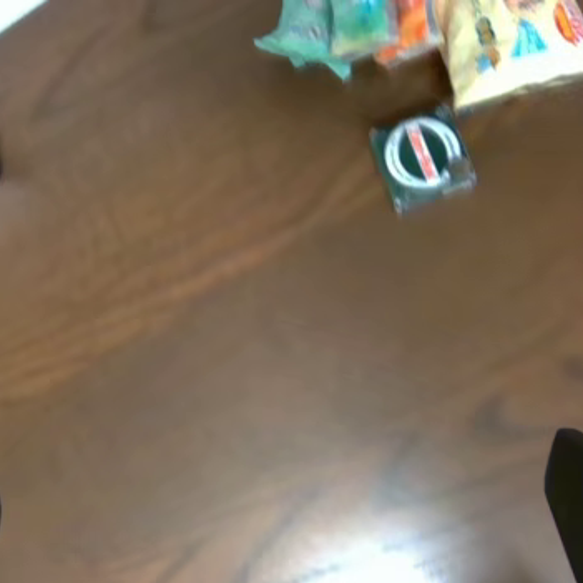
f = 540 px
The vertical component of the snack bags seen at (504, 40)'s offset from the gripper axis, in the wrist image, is 7.9 centimeters up.
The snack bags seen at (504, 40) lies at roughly 38.4 centimeters from the camera.
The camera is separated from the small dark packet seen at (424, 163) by 41.7 centimeters.
